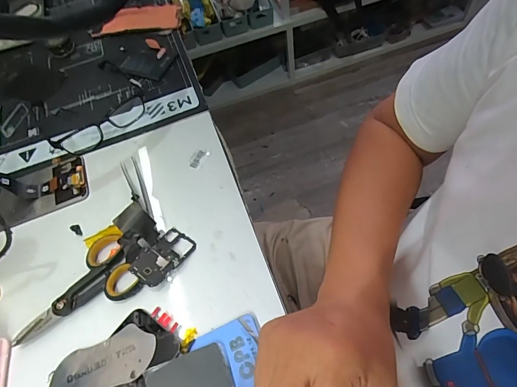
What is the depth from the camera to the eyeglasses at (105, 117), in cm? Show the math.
Opposite edges: (131, 74), (74, 155)
True size across the line of sight ≈ 14.1 cm
Apparent size = √((131 - 74)² + (155 - 74)²) = 99 px
Focal length ≈ 340 px
Depth = focal length × true size / apparent size = 340 × 14.1 / 99 = 48.4 cm
